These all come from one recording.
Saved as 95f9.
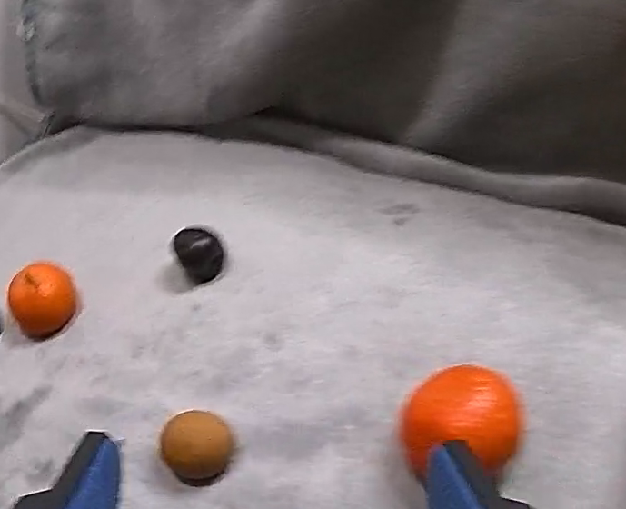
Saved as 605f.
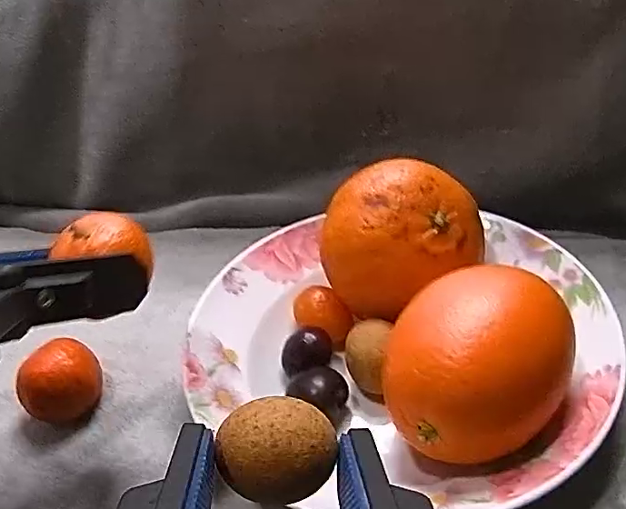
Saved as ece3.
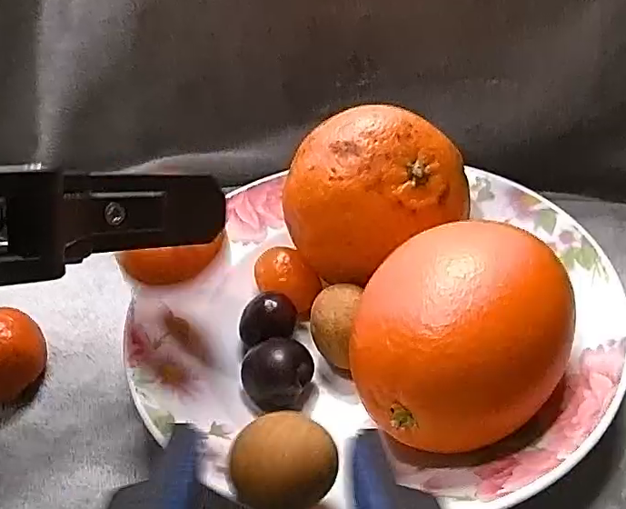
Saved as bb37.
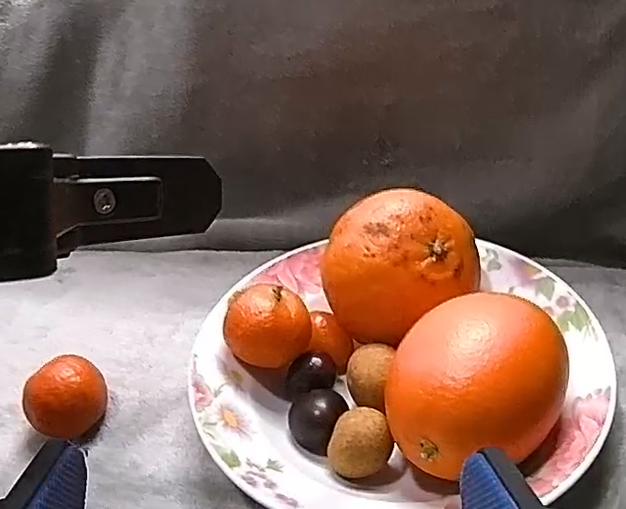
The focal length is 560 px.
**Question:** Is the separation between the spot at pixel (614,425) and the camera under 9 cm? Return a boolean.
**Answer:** False

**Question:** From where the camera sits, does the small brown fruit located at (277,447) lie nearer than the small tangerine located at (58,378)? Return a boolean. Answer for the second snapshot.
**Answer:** True

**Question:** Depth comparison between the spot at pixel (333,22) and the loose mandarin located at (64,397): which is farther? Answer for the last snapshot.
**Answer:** The spot at pixel (333,22), I'd say.

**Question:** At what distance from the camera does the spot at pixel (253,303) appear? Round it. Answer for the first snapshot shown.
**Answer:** 25 cm or so.

